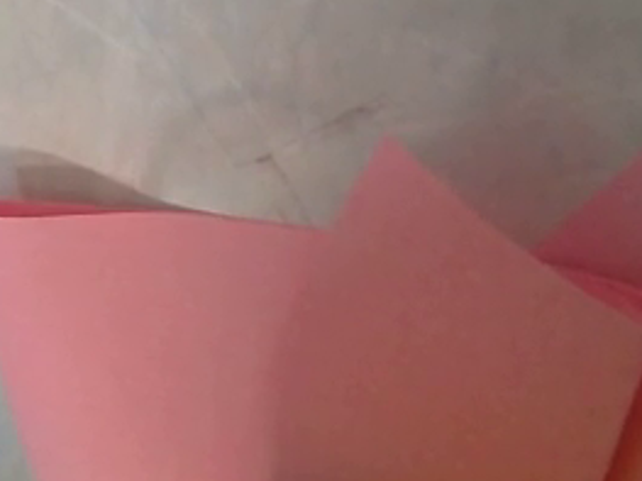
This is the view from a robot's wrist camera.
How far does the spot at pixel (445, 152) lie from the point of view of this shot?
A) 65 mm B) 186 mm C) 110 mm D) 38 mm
A
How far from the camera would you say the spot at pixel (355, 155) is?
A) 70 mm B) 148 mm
A
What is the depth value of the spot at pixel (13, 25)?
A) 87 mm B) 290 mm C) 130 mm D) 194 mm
A
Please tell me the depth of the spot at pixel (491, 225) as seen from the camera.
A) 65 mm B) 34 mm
A
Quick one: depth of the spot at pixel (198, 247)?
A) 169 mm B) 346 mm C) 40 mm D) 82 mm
D
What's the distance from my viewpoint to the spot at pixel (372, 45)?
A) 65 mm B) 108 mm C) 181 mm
A
